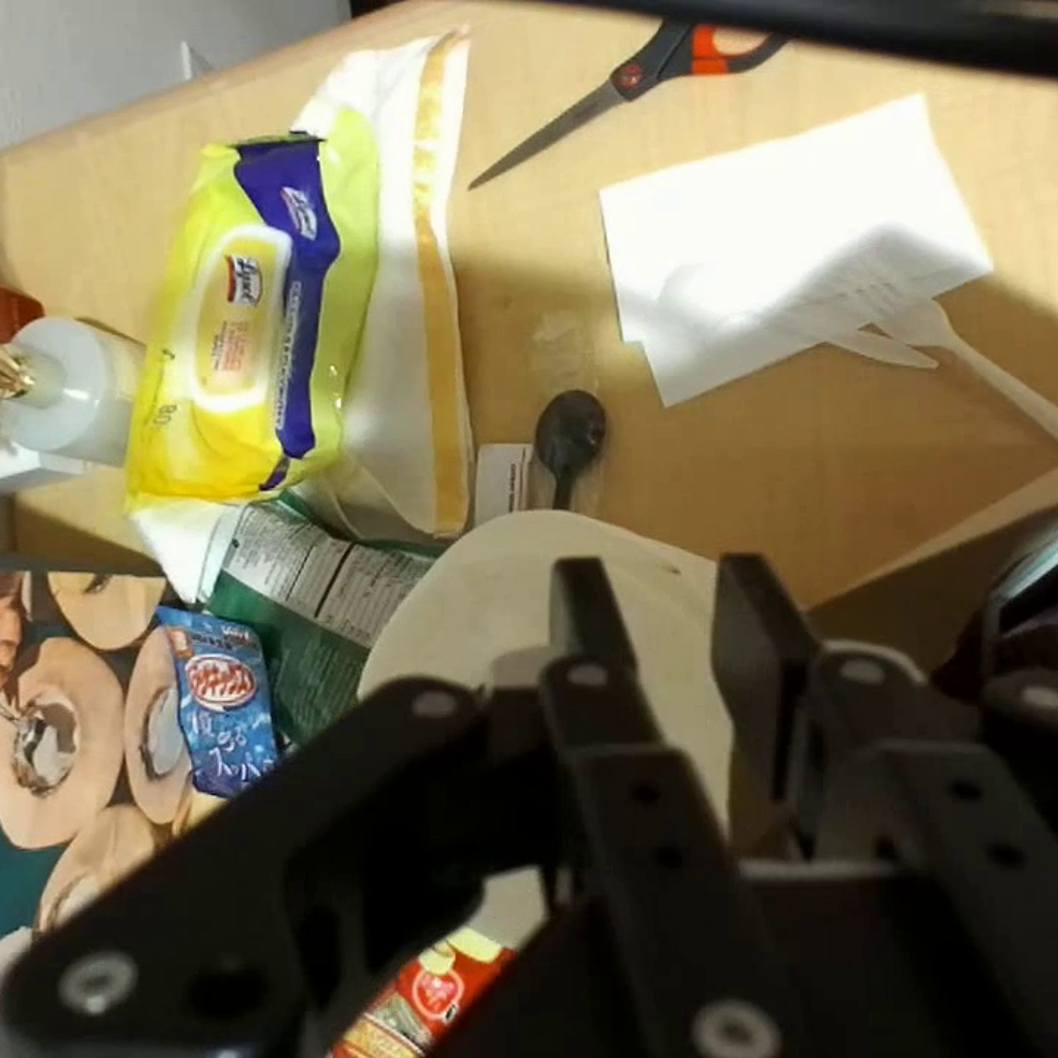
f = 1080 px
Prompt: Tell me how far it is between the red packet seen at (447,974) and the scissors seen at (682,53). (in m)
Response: The actual distance between the red packet seen at (447,974) and the scissors seen at (682,53) is close to 0.47 m.

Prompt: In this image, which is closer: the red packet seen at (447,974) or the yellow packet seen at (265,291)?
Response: Comparing the red packet seen at (447,974) with the yellow packet seen at (265,291), the nearer to the camera is the red packet.

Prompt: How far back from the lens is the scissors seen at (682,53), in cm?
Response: From the lens, the scissors seen at (682,53) is about 56 cm away.

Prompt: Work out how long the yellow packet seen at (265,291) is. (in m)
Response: Tip to tip, the yellow packet seen at (265,291) measures about 0.21 m.

